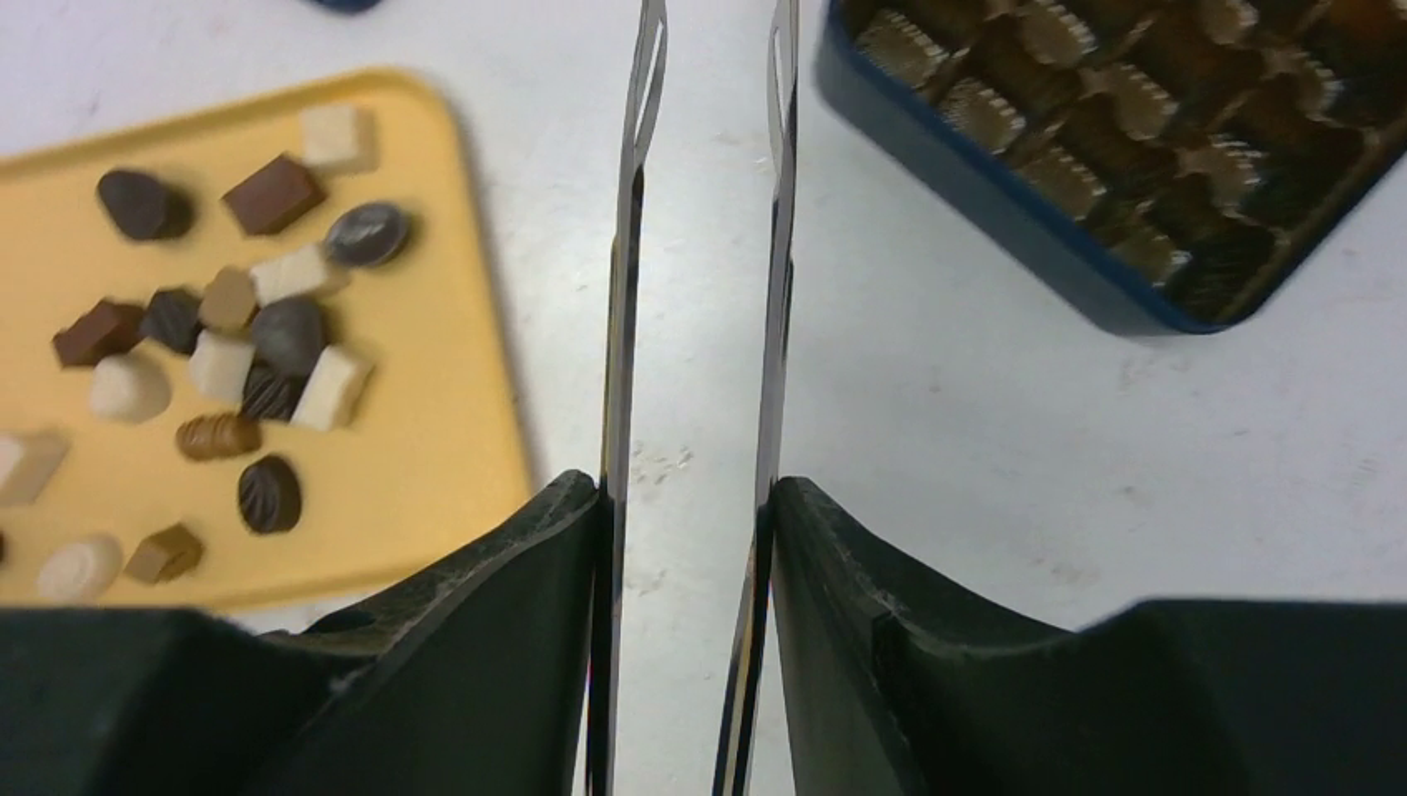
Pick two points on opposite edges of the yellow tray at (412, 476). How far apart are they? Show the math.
True size ≈ 22.2 cm
Opposite edges: (181, 117), (277, 601)
Size in pixels = √((277 − 181)² + (601 − 117)²) = 493 px
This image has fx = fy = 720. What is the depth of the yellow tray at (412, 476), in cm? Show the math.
Depth = focal length × true size / size in pixels = 720 × 22.2 / 493 = 32.4 cm
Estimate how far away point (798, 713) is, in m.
0.11
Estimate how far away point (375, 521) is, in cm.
32.7
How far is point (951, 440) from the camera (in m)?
0.31
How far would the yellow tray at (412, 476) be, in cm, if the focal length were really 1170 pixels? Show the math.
Depth = focal length × true size / size in pixels = 1170 × 22.2 / 493 = 52.7 cm
